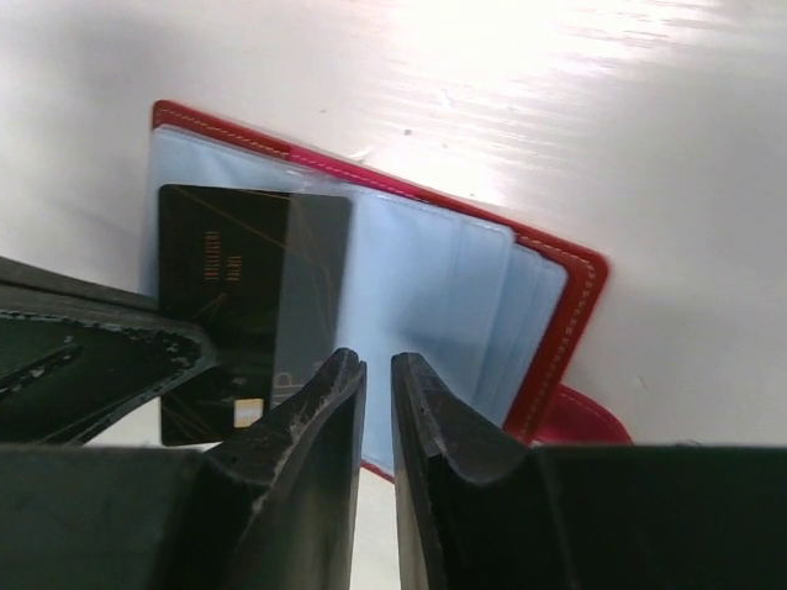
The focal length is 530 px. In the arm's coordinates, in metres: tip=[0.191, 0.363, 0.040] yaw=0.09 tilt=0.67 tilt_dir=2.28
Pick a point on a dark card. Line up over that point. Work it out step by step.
Dark card: at (223, 272)
Going straight down, the gripper lands at: (405, 331)
Offset right in the picture ≈ -0.052 m
Offset up in the picture ≈ 0.018 m
Picture right, in the arm's axes = (cos(yaw), sin(yaw)) = (cos(0.09), sin(0.09)) = (0.996, 0.090)
Picture up, in the arm's axes = (-sin(yaw), cos(yaw)) = (-0.090, 0.996)
Move = offset right × picture right + offset up × picture up = -0.052 × (0.996, 0.090) + 0.018 × (-0.090, 0.996) = (-0.053, 0.013) m
Goal = tip + move = (0.191, 0.363) + (-0.053, 0.013) = (0.138, 0.376) m
Distance to move = √((-0.053)² + 0.013²) = 0.055 m
Lined up to begin with (within 0.02 m)? 0.055 ≥ 0.02, so no
